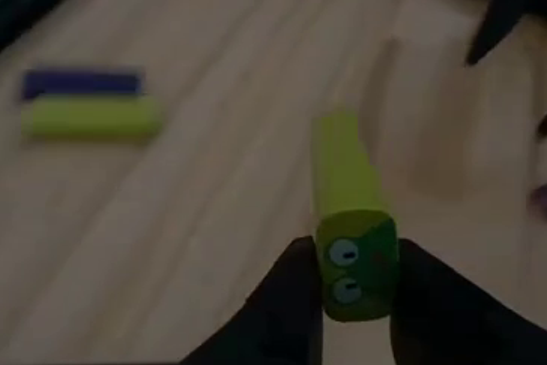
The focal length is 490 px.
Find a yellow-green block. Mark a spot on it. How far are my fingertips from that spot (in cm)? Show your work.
Where the fingertips would meet: at (357, 260), depth ≈ 11.0 cm
Yellow-green block: at (352, 208), depth ≈ 9.1 cm
Ahead = object depth − fingertip depth = 9.1 − 11.0 = -1.9 cm
Right of the fingertips ≈ -0.3 cm
Down from the fingertips ≈ -1.3 cm
Straight-line distance = √(ahead² + right² + down²) = √((-1.9)² + (-0.3)² + (-1.3)²) = 2.3 cm
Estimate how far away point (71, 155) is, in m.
0.30
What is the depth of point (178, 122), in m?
0.33
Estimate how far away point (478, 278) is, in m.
0.31
